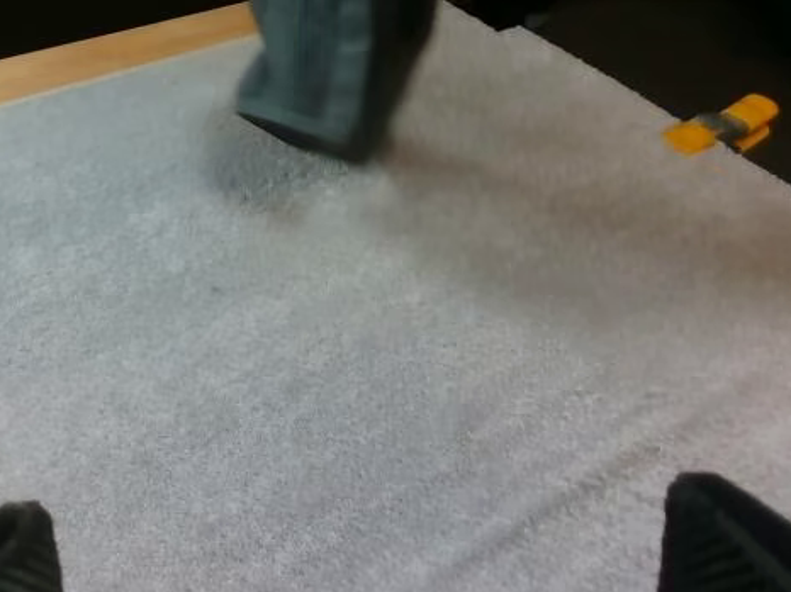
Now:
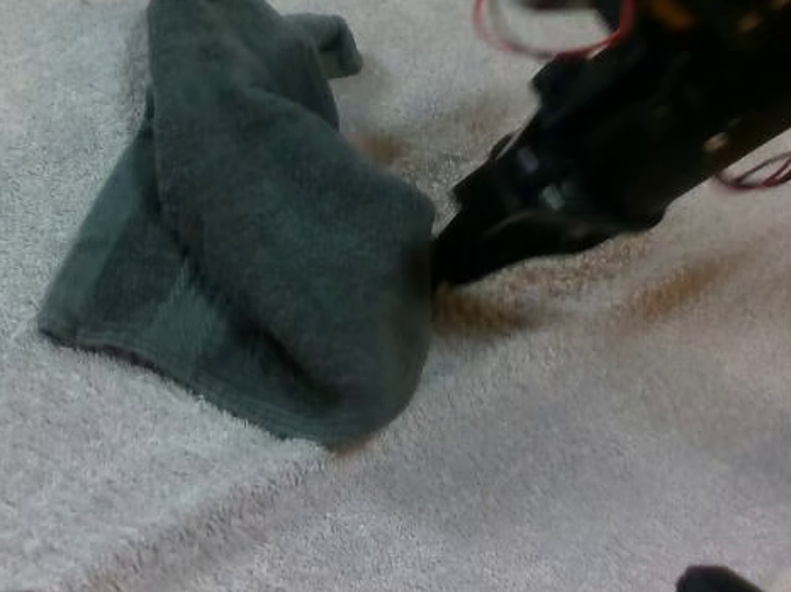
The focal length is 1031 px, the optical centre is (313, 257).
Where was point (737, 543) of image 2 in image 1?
out of view
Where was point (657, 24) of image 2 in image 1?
moved
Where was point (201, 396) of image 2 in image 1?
out of view
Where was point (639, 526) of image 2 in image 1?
out of view
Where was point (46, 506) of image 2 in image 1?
out of view
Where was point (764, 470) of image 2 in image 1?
out of view
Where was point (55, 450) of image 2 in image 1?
out of view
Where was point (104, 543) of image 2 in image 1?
out of view
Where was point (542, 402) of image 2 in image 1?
out of view
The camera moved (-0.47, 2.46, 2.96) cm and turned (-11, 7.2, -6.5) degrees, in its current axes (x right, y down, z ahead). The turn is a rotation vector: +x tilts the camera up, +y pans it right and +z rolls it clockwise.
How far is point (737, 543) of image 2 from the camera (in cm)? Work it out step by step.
Match in image 1: out of view, so can't triangulate
Depth ≈ 41.9 cm
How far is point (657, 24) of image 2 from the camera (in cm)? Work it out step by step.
Match in image 1: it moved, so can't triangulate
Depth ≈ 30.8 cm
